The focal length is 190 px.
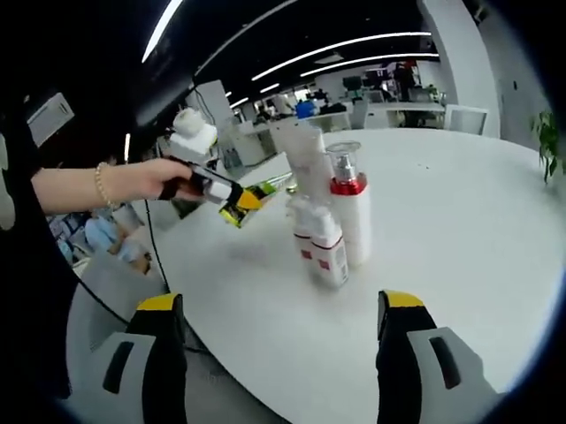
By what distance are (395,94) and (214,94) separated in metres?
4.184

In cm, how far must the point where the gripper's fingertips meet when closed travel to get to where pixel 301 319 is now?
11.3

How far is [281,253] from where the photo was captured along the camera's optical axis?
0.327 meters

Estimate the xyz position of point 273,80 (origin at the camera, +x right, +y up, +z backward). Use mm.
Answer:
(-177, 3630, -4208)

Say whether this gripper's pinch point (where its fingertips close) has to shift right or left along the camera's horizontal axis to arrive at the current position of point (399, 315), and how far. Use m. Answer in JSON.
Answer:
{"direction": "right", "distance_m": 0.048}

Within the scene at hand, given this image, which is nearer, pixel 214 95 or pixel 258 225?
pixel 258 225

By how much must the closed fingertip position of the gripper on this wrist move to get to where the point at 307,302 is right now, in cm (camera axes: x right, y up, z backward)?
(2.5, -6.3, -10.0)

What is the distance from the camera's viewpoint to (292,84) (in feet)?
13.895

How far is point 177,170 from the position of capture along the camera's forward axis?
0.781 feet

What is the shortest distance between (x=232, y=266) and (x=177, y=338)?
283 millimetres

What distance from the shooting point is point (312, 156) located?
8.37 inches

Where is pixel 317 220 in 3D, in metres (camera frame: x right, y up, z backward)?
(0.037, -0.007, -0.184)

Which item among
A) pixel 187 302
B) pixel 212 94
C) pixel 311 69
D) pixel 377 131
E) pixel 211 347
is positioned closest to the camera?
pixel 211 347

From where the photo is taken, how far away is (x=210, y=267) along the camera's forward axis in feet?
1.170

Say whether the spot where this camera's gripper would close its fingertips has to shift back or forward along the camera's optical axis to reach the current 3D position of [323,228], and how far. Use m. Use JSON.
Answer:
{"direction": "forward", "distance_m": 0.056}

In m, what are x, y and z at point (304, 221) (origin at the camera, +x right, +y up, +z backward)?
(0.027, -0.009, -0.204)

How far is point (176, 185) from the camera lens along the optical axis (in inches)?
10.57

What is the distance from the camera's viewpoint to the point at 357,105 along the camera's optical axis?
1860 millimetres

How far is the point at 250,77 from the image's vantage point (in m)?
4.022

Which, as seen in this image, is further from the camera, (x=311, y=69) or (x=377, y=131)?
(x=311, y=69)

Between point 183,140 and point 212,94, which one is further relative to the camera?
point 212,94

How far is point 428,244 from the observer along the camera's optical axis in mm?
220

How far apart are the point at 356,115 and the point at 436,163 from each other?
6.044 ft

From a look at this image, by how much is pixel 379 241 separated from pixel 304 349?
19.8 centimetres

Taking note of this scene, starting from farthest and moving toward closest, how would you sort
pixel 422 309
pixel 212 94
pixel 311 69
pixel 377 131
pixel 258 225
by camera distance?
pixel 311 69 → pixel 212 94 → pixel 377 131 → pixel 258 225 → pixel 422 309

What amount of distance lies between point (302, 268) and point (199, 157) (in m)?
0.228

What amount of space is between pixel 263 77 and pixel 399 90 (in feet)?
11.393
